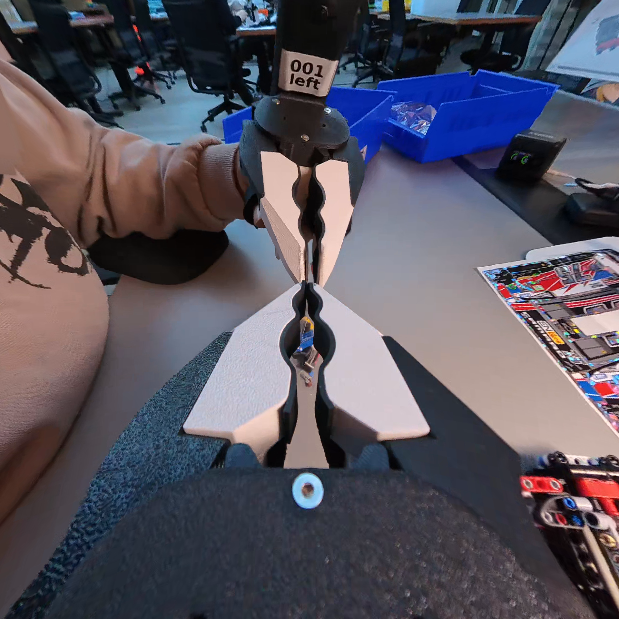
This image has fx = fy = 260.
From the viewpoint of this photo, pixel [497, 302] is 28.9 cm away.
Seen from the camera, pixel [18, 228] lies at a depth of 22.7 cm.
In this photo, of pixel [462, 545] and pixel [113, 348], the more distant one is pixel [113, 348].
